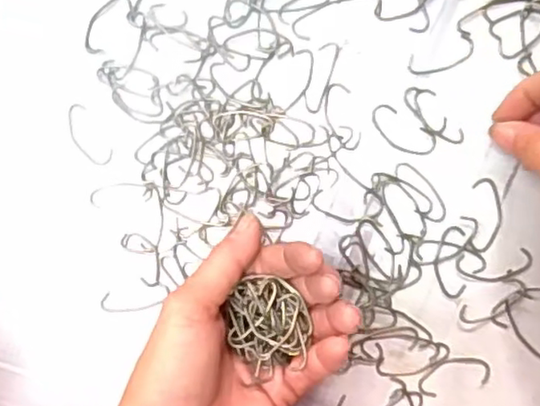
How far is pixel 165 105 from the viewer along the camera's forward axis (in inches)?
13.63

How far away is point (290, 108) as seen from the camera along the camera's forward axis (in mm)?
342

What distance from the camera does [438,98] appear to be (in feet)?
1.115

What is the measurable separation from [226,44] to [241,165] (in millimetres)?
68

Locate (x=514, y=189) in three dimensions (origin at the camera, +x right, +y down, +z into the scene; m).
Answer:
(0.129, -0.007, 0.340)

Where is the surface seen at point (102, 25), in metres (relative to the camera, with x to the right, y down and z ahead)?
(-0.096, -0.101, 0.347)

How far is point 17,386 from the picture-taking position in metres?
0.354

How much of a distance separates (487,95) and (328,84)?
8.4 cm

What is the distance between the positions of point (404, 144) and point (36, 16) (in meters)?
0.221

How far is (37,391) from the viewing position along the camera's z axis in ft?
1.162

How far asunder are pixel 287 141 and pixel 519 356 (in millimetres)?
166

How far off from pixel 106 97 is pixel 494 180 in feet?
0.714

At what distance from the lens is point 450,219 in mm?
340

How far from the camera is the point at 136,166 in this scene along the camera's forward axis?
1.138 feet

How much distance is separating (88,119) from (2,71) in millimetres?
58

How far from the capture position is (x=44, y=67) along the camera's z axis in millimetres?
348

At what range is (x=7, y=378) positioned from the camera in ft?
1.161

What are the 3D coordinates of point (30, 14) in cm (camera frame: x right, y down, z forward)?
(-13.9, -11.0, 34.9)
